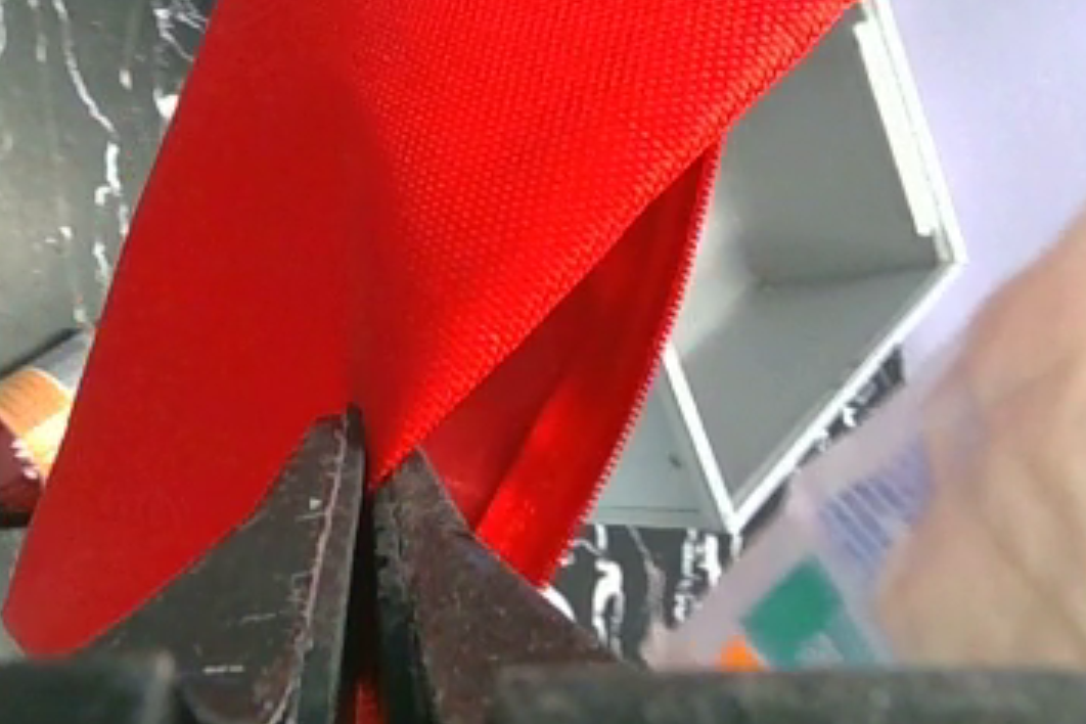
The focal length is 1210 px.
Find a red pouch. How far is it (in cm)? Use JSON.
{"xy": [434, 130], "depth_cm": 14.3}
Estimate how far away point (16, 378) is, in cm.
37.1
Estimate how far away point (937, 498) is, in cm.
12.7
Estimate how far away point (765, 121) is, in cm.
64.4
